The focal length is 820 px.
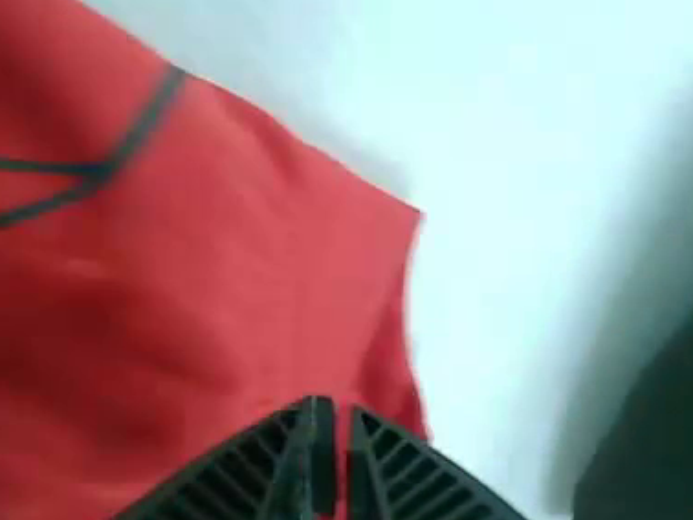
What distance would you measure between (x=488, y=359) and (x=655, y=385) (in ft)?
0.126

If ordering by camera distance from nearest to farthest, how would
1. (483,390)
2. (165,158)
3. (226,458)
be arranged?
(226,458)
(165,158)
(483,390)

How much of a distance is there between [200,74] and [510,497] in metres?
0.123

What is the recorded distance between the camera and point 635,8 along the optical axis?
0.171m

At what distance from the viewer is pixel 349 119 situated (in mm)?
178

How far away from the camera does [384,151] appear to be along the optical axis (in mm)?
179

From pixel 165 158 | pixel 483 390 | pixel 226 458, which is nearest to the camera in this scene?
pixel 226 458

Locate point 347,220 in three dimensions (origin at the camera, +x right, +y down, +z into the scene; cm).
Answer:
(0.0, -0.8, 17.3)

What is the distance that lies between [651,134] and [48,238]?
0.417 ft

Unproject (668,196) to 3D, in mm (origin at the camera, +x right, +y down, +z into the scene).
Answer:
(71, -14, 181)

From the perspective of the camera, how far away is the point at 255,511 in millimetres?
104

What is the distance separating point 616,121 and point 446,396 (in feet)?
0.239

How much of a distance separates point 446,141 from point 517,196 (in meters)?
0.020

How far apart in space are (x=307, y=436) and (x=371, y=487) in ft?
0.050

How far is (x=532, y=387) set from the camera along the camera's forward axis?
0.635 feet

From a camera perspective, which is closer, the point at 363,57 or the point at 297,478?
the point at 297,478

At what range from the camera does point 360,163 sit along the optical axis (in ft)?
0.590

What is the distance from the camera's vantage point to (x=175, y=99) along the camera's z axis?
163mm

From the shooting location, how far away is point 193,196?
0.164m

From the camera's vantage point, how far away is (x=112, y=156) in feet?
0.538

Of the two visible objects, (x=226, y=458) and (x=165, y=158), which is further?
(x=165, y=158)

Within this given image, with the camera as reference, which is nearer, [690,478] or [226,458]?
[226,458]

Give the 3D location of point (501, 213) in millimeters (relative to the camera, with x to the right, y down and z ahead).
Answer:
(34, -10, 183)
